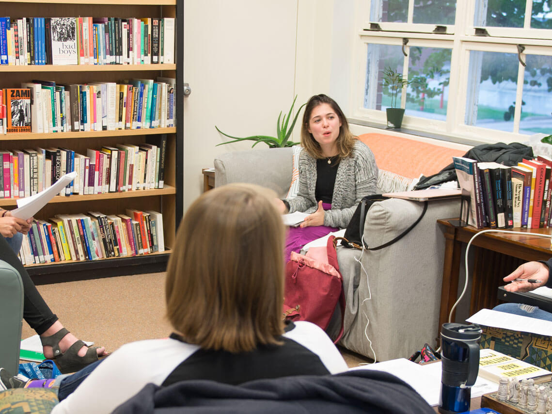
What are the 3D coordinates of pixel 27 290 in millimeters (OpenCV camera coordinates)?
(-844, 282, 2646)

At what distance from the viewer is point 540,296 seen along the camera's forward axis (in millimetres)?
2348

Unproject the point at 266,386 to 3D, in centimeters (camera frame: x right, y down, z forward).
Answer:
(-1, 25, 109)

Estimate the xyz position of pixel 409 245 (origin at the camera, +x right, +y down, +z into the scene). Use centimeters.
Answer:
(50, 14, 300)

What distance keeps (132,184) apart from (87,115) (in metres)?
0.45

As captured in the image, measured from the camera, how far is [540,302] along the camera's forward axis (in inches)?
92.1

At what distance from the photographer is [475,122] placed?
4.09 m

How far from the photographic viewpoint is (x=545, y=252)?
103 inches

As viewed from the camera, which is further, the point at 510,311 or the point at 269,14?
the point at 269,14

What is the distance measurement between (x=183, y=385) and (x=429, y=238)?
212 centimetres

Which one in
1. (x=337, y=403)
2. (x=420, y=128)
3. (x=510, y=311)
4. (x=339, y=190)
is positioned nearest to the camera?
(x=337, y=403)

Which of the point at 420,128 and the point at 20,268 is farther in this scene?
the point at 420,128

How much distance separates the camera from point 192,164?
4490 mm

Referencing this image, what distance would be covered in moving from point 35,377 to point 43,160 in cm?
209

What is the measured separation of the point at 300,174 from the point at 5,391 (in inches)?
95.9

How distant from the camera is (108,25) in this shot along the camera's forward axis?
3.86 meters

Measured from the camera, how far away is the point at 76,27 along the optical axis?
3.79 meters

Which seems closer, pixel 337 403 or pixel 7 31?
pixel 337 403

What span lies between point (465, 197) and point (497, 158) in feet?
1.13

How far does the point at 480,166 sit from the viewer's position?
2.89 meters

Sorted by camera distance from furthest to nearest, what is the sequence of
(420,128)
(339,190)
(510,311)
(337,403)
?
(420,128)
(339,190)
(510,311)
(337,403)

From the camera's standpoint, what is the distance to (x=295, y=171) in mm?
3820

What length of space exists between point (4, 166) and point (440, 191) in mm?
2106
